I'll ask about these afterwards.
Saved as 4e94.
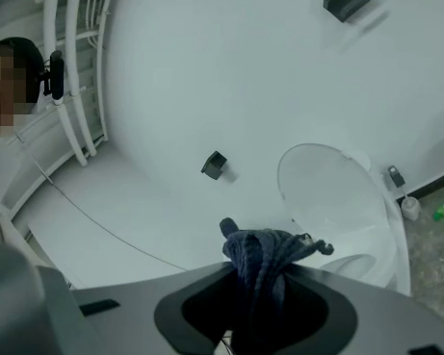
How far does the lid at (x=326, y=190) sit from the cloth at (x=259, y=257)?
roughly 47.0 cm
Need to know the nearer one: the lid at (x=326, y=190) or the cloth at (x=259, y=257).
the cloth
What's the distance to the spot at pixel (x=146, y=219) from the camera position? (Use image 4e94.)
roughly 170.4 cm
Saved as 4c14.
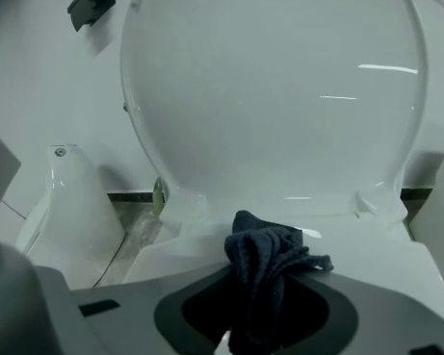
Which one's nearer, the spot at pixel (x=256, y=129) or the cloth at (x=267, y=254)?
the cloth at (x=267, y=254)
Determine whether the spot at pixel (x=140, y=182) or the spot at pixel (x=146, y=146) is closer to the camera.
the spot at pixel (x=146, y=146)
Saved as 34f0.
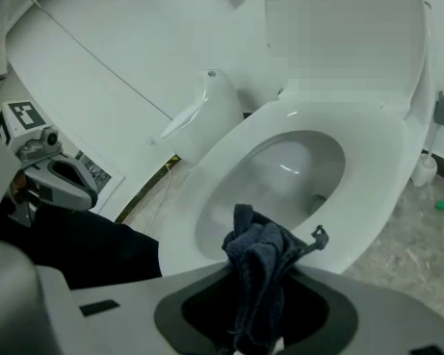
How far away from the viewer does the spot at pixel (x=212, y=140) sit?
roughly 106.9 cm
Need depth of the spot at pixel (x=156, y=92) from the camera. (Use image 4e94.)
roughly 99.4 cm
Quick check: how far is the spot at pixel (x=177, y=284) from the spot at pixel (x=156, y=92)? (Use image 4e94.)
roughly 123.6 cm
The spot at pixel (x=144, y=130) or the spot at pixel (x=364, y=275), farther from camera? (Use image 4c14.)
the spot at pixel (x=144, y=130)
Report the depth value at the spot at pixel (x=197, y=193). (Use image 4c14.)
roughly 20.7 cm
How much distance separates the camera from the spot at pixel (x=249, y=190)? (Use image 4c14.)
roughly 17.9 cm
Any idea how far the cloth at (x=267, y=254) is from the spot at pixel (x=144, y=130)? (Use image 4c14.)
roughly 19.3 cm
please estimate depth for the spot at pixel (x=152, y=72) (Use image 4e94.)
roughly 90.4 cm
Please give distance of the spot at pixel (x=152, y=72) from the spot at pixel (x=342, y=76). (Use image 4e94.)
roughly 112.6 cm
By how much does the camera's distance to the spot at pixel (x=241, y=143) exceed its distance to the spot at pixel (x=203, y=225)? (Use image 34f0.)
roughly 6.6 cm
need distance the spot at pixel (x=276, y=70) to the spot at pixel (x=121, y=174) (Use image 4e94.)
roughly 209.2 cm
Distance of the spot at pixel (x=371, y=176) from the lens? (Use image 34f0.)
roughly 11.2 cm
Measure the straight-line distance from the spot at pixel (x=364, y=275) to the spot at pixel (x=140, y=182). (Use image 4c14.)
roughly 103.3 cm
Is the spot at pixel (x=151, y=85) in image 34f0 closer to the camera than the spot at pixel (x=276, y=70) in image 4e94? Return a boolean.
false
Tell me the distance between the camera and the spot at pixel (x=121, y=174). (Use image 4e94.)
roughly 186.0 cm
